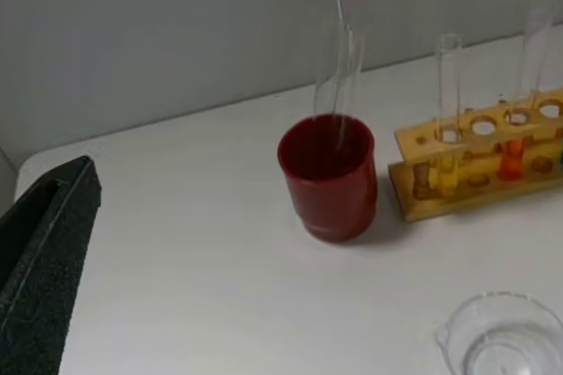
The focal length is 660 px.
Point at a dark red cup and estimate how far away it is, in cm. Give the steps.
Location: (328, 144)
Endpoints: (324, 115), (331, 241)
Size in the image = √((331 - 324)² + (241 - 115)²) = 126 px
Physical size ≈ 11.0 cm
Distance from the camera = focal length × physical size / size in the image = 660 × 11.0 / 126 = 57.6 cm
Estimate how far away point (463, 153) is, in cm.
58.2
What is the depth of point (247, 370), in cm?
52.4
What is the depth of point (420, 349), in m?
0.510
